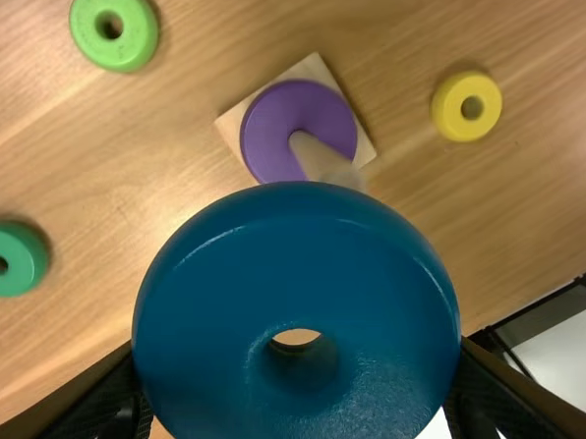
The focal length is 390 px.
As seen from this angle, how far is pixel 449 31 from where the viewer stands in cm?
27.2

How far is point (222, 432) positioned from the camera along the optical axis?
0.272ft

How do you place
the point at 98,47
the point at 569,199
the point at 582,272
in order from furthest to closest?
the point at 582,272 > the point at 569,199 > the point at 98,47

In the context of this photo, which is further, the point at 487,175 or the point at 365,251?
the point at 487,175

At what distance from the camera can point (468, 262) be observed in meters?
0.327

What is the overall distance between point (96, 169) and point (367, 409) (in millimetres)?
266

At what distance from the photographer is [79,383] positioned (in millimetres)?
66

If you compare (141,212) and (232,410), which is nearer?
(232,410)

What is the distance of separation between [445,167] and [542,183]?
0.278 ft

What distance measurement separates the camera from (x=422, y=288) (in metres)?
0.075

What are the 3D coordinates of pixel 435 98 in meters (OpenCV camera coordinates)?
(0.103, -0.088, 0.278)

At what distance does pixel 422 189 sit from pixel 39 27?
0.966 ft

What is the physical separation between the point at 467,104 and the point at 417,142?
4.4 centimetres

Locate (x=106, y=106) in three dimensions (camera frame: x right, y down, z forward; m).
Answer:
(-0.131, -0.080, 0.268)

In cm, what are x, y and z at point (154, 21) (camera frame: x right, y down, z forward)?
(-8.9, -12.8, 24.5)

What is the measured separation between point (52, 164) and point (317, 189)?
272 millimetres

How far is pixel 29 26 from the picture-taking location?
0.819 feet

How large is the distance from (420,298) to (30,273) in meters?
0.300

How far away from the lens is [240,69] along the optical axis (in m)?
0.268

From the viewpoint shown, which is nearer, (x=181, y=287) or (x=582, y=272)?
(x=181, y=287)

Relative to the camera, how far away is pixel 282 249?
71mm

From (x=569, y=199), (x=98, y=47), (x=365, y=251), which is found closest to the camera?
(x=365, y=251)

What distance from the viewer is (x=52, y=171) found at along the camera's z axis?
0.913 feet
